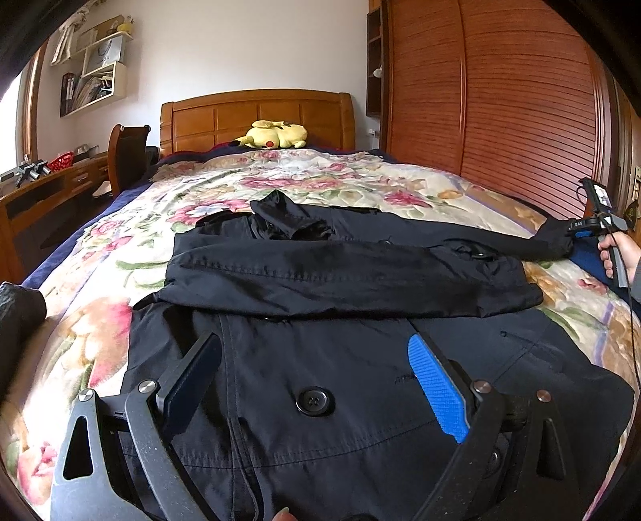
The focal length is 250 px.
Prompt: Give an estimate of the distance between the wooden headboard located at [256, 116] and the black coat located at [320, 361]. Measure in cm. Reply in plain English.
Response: Approximately 177.4 cm.

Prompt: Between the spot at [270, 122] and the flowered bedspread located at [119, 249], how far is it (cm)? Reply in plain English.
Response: Estimated: 139.4 cm.

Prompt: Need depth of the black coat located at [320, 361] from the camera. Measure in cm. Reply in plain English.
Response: Around 19.1 cm.

